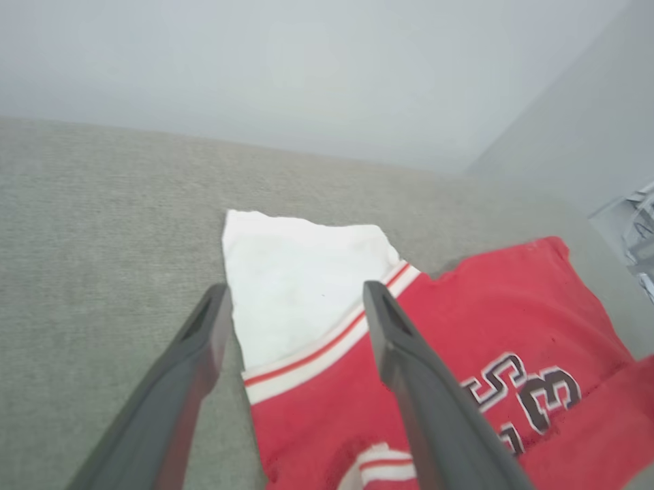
**what is distance of the point at (152, 391) to the camera**
about 6.5 cm

**Estimate the distance from the camera to the point at (450, 206).**
about 40.9 cm

**Find the distance between the point at (245, 306) and the camera.**
about 21.2 cm

**Camera-wise, the point at (152, 85) or the point at (150, 187), which is closer?**
the point at (150, 187)

**In terms of distance to the camera, which is greater: the point at (416, 190) or the garment at (501, 320)?**
the point at (416, 190)

**How far off is the point at (43, 39) from whoever took this picture?**
about 30.6 cm

